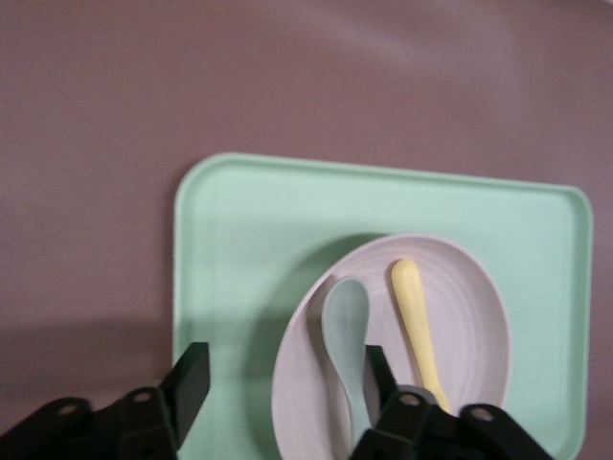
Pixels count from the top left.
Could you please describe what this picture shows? It shows a mint green tray on a brownish-pink surface, holding a pale pink plate with a grey-green spoon and a yellow-handled utensil, with black gripper jaws at the bottom edge.
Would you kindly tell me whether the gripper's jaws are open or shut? The gripper's jaws are open, with a clear gap between them.
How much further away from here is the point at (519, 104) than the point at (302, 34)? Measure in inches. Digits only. 3.2
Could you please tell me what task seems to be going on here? The gripper appears to be handling or arranging utensils on a plate that sits on a tray.
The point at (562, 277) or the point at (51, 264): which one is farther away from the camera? point at (562, 277)
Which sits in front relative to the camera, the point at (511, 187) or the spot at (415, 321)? spot at (415, 321)
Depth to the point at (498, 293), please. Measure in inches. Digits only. 11.0
